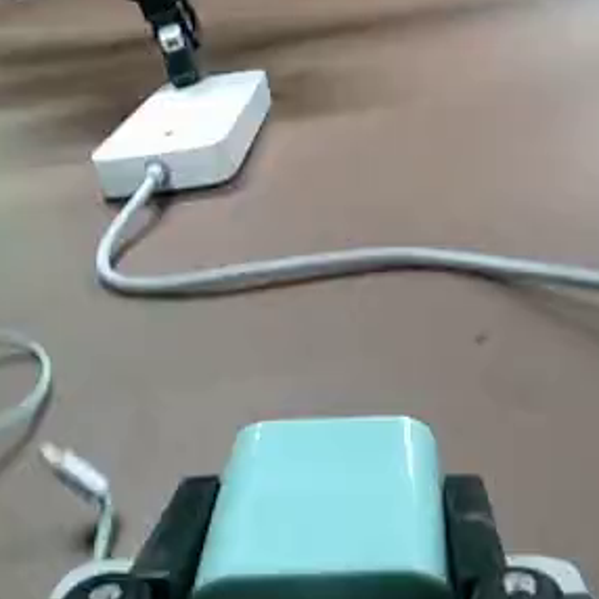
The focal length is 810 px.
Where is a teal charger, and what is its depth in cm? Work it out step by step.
Pixel: (325, 558)
Opposite edges: (199, 563), (444, 556)
Apparent size = √((444 - 199)² + (563 - 556)²) = 245 px
Real size ≈ 3.7 cm
Distance from the camera = focal length × real size / apparent size = 810 × 3.7 / 245 = 12.2 cm
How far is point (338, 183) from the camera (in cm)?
47.5
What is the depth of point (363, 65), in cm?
71.3
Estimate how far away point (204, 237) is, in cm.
43.6
